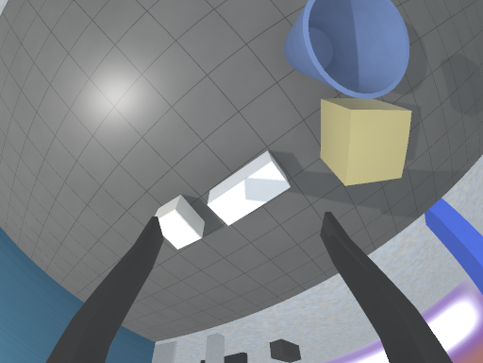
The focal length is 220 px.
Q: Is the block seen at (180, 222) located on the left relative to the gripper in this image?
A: Yep.
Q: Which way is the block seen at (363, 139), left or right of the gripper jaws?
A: Right.
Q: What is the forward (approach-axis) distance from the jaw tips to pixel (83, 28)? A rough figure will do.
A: 0.09 metres.
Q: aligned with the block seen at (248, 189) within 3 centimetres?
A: Yep.
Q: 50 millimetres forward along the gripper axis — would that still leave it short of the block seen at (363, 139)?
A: Nope.
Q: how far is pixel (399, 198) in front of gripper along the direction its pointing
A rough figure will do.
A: 0.10 metres.
